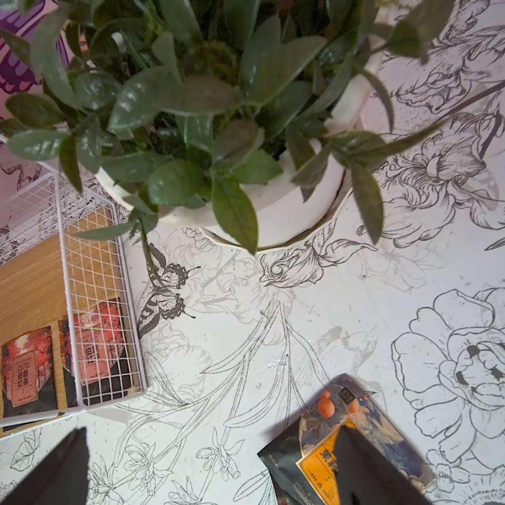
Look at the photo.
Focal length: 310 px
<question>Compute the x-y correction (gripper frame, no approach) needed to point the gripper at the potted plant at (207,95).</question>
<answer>Left: 0.1 in; up: 3.5 in.</answer>
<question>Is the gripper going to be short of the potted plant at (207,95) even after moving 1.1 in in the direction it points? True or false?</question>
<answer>True.</answer>
